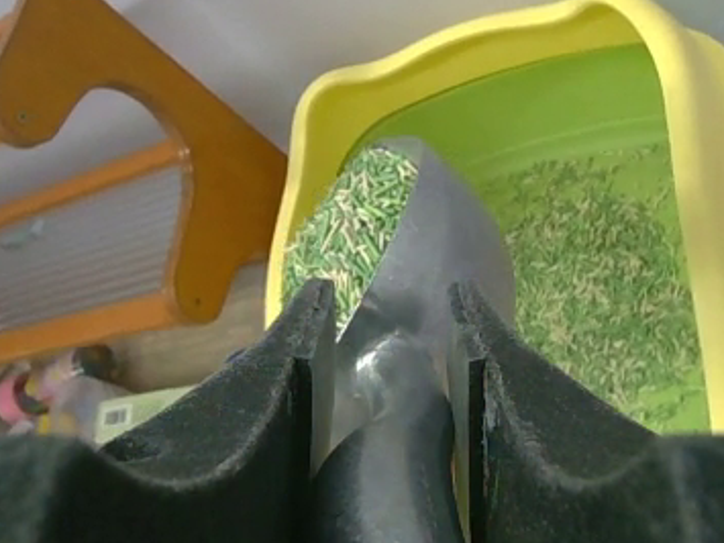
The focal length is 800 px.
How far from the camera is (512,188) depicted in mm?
563

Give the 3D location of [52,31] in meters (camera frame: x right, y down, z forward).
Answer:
(-0.163, -0.126, 0.418)

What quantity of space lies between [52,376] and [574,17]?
0.53 m

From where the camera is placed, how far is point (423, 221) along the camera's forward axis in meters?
0.17

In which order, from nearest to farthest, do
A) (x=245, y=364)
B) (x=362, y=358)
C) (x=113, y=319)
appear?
(x=245, y=364), (x=362, y=358), (x=113, y=319)

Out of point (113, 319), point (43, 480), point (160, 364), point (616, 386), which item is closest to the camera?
point (43, 480)

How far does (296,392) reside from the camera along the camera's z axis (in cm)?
9.8

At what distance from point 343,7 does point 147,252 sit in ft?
0.77

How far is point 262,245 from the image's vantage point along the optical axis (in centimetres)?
52.5

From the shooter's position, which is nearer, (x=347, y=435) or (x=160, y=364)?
(x=347, y=435)

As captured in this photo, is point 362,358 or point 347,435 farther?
point 362,358

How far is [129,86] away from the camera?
1.493ft

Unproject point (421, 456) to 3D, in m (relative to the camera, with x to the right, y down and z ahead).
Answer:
(0.008, 0.025, 0.109)

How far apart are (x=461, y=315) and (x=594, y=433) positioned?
47 mm

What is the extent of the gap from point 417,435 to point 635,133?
1.488 ft

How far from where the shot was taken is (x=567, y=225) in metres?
0.52

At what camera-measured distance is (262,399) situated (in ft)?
0.30

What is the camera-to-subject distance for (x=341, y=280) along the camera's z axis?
16.3cm

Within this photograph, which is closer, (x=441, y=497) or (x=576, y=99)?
(x=441, y=497)

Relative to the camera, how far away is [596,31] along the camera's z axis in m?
0.44

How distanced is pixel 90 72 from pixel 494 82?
9.78 inches

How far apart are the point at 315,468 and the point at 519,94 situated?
453mm

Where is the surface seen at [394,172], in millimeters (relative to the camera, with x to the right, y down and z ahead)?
(7, -22, 178)
